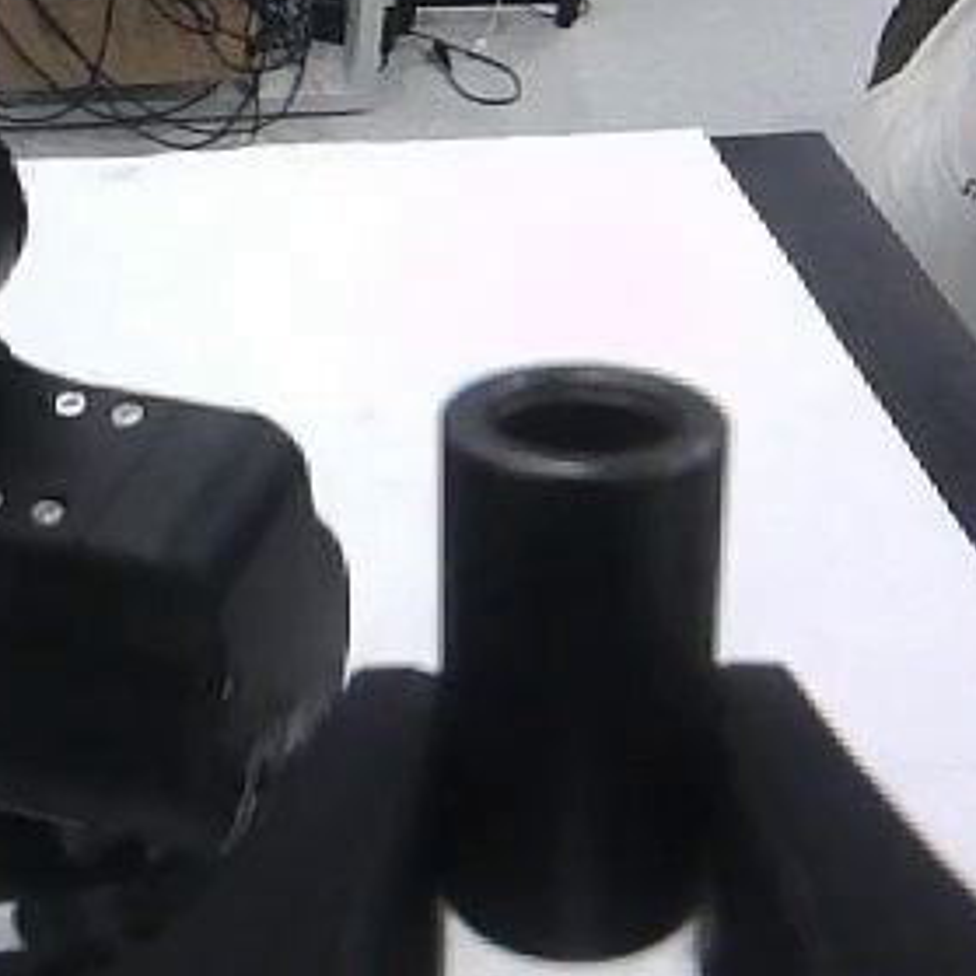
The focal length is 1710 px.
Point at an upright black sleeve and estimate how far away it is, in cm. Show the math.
Position in the image: (578, 606)
Edge pixels: (569, 961), (587, 366)
Span in pixels = sqrt((587 - 569)^2 + (961 - 366)^2) = 595 px
Physical span ≈ 3.7 cm
Depth = focal length * physical span / span in pixels = 1710 * 3.7 / 595 = 10.6 cm
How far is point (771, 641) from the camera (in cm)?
65.9
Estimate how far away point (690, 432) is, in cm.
10.3
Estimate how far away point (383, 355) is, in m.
0.747
